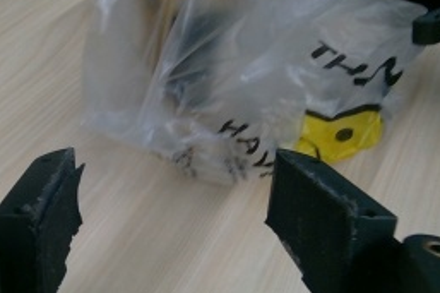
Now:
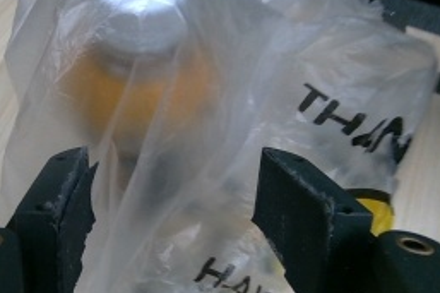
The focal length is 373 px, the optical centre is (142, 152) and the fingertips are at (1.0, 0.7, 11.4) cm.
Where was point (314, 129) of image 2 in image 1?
[322, 72]
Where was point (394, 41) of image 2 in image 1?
[395, 7]
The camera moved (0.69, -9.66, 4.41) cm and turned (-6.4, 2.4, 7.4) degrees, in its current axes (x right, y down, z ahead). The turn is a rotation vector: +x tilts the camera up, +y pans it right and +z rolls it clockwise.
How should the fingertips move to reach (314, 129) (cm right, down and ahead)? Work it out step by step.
Same point in image 1: (322, 72)
Lens distortion: small
Corrected for the turn = (322, 72) rotated by (6.4, -2.4, -7.4) degrees = (294, 7)
Parallax in y = 7 − 129 = -122 px
Pixels from centre = 7 − 152 = -145 px
Depth = (focal length × move down − pixels from centre × move ahead) / parallax = (373 × (-9.66) − (-145) × 4.41) / (-122) = (-3603.18 − (-639.45)) / (-122) = -2963.73 / (-122) = 24.3 cm
Right of the camera = (x − centre x) × depth / focal length = (314 − 142) × 24.3 / 373 = 11.2 cm
Down from the camera = (y − centre y) × depth / focal length = (129 − 152) × 24.3 / 373 = -1.5 cm
Offset = (right, down, depth) − fingertips = (11.2, -1.5, 24.3) − (1.0, 0.7, 11.4) = (10.2, -2.2, 12.9) cm
Between the fingers? no
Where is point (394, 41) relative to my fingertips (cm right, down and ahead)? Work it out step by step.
Same point in image 1: (395, 7)
Lens distortion: small
Corrected for the turn = (395, 7) rotated by (6.4, -2.4, -7.4) degrees = (362, -71)
Parallax in y = -71 − 41 = -112 px
Pixels from centre = -71 − 152 = -223 px
Depth = (focal length × move down − pixels from centre × move ahead) / parallax = (373 × (-9.66) − (-223) × 4.41) / (-112) = (-3603.18 − (-983.43)) / (-112) = -2619.75 / (-112) = 23.4 cm
Right of the camera ≈ 16.0 cm
Down from the camera ≈ -7.0 cm
Offset = (right, down, depth) − fingertips = (16.0, -7.0, 23.4) − (1.0, 0.7, 11.4) = (15.0, -7.7, 12.0) cm
Between the fingers? no
